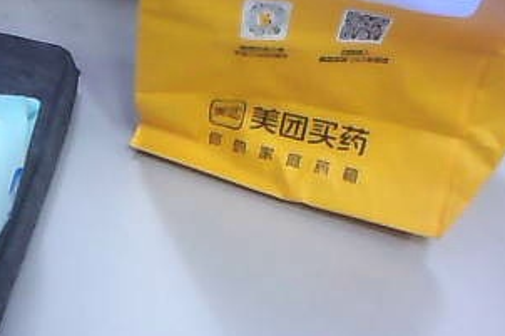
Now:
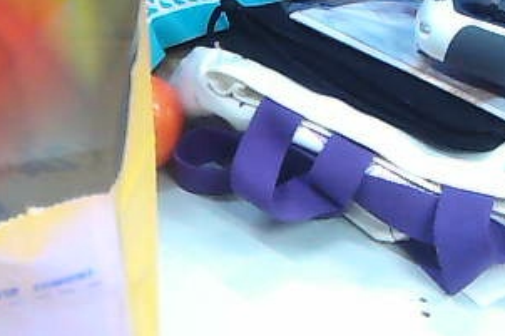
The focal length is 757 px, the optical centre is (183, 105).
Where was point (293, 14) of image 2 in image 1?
out of view
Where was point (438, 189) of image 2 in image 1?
out of view
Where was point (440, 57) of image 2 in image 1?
out of view
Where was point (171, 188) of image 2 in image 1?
out of view
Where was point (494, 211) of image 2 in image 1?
out of view
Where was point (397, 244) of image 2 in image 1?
out of view
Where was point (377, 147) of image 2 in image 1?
out of view
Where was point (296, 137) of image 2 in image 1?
out of view
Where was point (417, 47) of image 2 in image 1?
out of view
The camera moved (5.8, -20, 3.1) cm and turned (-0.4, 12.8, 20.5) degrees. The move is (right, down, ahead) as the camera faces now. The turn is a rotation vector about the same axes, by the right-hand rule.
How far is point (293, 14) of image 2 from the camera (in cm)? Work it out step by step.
In image 1: out of view, so can't triangulate
Depth by eye ≈ 67.4 cm
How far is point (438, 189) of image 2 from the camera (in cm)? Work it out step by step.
In image 1: out of view, so can't triangulate
Depth by eye ≈ 50.5 cm
